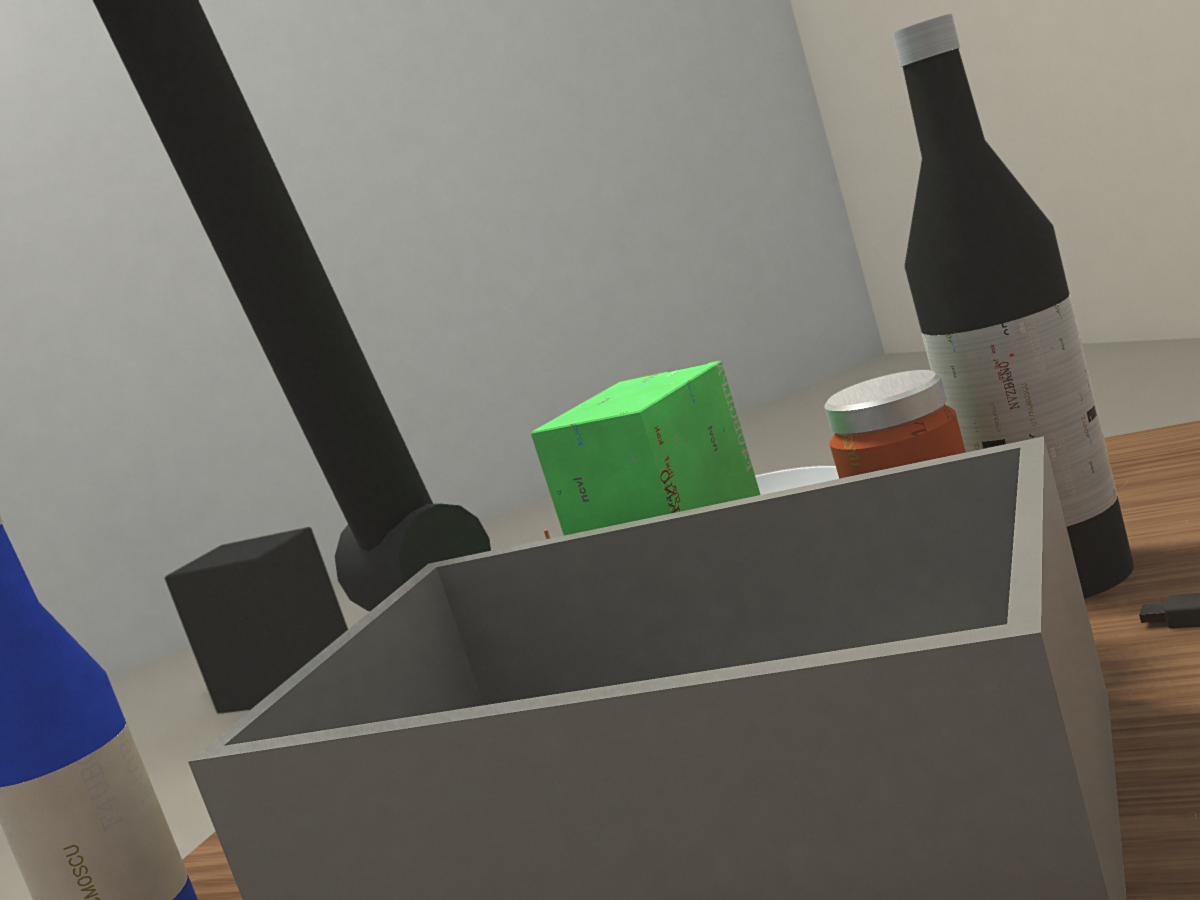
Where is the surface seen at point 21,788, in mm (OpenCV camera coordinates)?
(-233, 137, 522)

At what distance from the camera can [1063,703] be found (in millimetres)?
371

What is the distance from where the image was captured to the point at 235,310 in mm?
3826

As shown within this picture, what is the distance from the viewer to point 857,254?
4842mm

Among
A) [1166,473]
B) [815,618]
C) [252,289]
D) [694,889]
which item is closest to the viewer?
[694,889]

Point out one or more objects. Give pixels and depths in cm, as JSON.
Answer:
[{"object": "plug", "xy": [1174, 611], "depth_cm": 59.8}]

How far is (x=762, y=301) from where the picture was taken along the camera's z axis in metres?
4.659

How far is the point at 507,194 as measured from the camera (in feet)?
13.784

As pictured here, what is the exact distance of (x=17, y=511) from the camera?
3.580 meters

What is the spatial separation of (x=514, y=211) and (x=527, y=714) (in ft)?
12.806

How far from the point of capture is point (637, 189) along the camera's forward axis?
173.82 inches

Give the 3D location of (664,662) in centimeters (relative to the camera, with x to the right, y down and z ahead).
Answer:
(3.1, 10.1, 61.2)

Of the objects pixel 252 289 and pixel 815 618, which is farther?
pixel 252 289

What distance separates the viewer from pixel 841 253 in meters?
4.809

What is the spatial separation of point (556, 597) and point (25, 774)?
0.241 meters

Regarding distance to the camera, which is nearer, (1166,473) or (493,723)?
(493,723)

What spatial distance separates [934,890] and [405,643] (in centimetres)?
28.7

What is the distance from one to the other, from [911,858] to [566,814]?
11.0 centimetres
